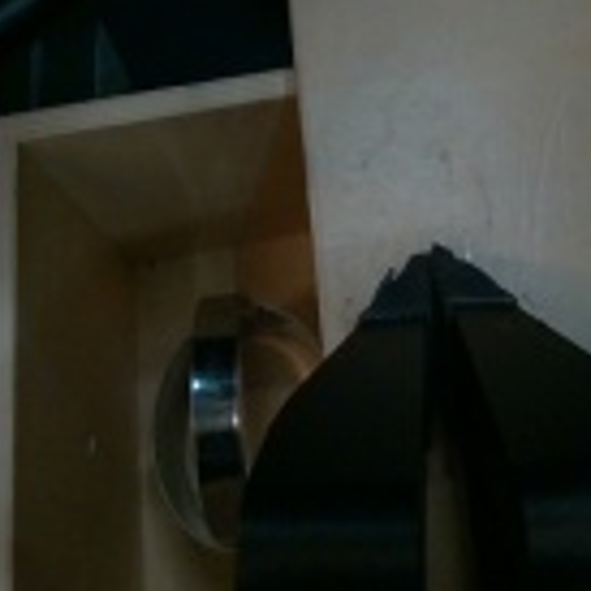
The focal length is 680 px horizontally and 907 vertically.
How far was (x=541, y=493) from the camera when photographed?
0.072 meters

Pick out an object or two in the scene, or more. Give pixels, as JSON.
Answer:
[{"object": "cutter", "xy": [243, 407]}, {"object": "open drawer", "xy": [84, 235]}]

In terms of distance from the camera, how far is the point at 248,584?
0.074 meters

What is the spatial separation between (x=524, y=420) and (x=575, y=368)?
0.046ft

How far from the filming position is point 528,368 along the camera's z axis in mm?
93

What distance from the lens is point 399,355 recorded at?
10.2 centimetres

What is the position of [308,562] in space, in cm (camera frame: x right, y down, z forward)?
(0.2, 2.1, 7.3)

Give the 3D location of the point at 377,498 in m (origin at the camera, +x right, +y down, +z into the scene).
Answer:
(0.009, 0.017, 0.075)

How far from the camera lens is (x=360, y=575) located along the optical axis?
7.2cm

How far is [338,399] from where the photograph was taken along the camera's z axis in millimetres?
92

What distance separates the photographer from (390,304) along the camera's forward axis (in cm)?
11.9

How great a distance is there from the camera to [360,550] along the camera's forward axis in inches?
2.85
